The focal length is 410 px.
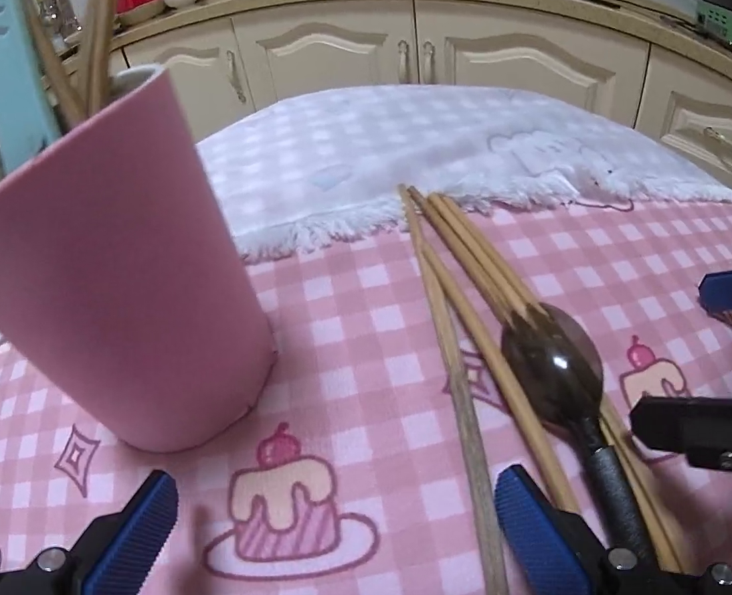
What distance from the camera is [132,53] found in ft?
2.82

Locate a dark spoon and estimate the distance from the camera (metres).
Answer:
(556,360), 0.125 metres

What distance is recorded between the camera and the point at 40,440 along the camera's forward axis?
5.22 inches

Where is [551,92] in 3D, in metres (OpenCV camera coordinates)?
(0.329, -0.373, 0.616)

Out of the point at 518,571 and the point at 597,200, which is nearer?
the point at 518,571

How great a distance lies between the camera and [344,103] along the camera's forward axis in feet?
1.03

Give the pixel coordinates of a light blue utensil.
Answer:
(14, 65)

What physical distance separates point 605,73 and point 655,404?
692 mm

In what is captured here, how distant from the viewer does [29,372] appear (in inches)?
6.29

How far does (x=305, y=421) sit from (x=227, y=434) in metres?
0.03

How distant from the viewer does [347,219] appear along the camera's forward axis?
0.20 m

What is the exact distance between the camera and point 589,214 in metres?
0.20

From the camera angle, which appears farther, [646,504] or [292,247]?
[292,247]

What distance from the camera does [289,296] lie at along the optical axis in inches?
6.90

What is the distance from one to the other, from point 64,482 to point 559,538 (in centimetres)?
17.3

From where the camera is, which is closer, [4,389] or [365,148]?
[4,389]

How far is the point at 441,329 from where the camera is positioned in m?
0.16

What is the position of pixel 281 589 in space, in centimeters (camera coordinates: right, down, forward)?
(-2.4, 8.5, 9.7)

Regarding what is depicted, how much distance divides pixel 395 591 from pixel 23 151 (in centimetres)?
17.7
